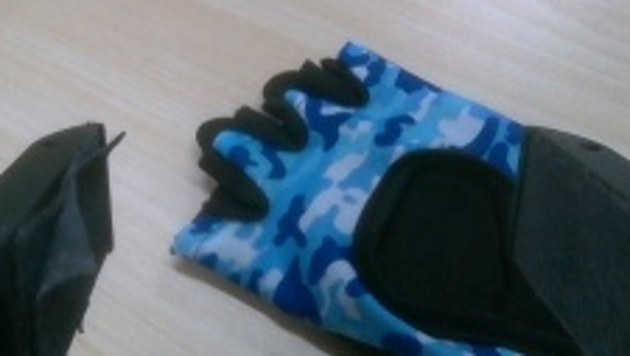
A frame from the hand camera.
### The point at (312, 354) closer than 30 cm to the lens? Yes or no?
yes

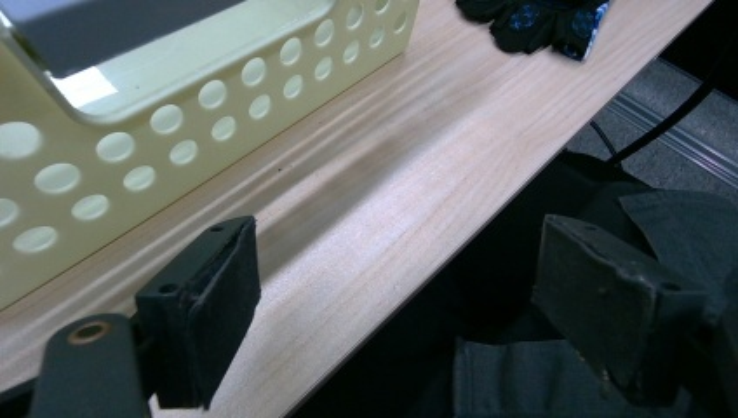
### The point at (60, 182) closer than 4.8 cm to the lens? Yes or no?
no

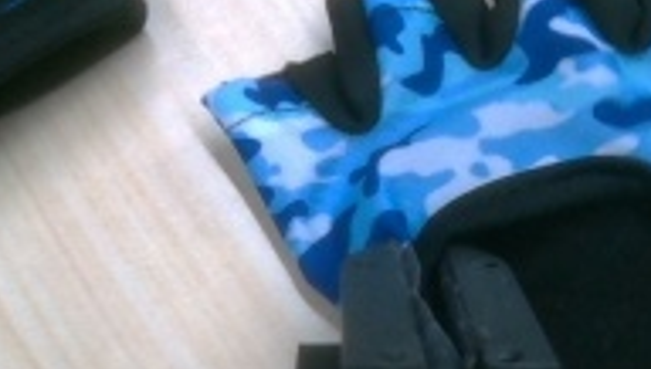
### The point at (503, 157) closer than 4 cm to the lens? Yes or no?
no

